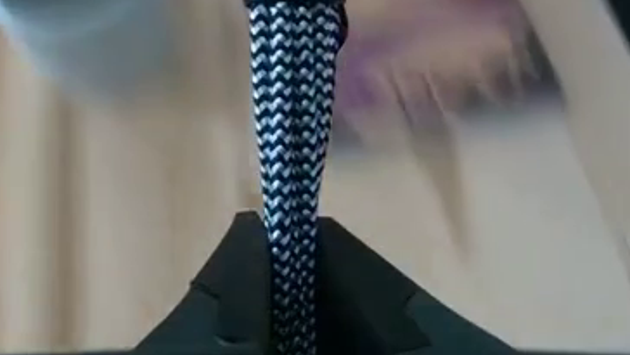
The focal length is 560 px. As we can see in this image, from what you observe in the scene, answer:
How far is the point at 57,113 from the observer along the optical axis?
335 millimetres

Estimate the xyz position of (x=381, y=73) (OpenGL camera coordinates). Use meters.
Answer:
(0.039, 0.062, -0.338)

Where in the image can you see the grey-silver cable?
(289, 94)

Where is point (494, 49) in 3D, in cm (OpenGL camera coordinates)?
(10.5, 7.6, -34.2)

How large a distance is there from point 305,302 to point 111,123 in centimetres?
27.7

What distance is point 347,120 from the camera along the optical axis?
326 millimetres

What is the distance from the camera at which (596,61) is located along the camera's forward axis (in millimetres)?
340

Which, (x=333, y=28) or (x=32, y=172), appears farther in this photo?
(x=32, y=172)

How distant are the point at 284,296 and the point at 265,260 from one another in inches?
0.48

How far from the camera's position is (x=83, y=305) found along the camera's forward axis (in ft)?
0.946

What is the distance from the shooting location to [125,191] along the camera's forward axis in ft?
1.030

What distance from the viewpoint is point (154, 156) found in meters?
0.322

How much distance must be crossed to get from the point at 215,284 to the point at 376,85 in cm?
27.1

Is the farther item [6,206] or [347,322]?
[6,206]

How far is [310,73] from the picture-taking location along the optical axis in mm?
79

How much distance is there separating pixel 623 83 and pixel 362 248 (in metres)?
0.301

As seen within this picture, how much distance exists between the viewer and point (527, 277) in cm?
29.4

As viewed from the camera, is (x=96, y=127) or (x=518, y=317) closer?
(x=518, y=317)
